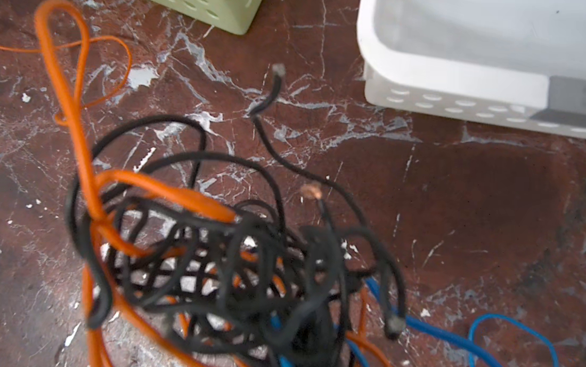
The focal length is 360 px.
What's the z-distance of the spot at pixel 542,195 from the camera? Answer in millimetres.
Its depth is about 191 mm.
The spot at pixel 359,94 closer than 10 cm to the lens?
Nope.
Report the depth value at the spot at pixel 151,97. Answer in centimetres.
Close to 22.1 cm.
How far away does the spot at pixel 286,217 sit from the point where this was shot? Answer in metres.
About 0.206 m.
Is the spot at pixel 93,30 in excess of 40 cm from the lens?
Nope.
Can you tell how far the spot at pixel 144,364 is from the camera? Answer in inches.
8.3 in from the camera.
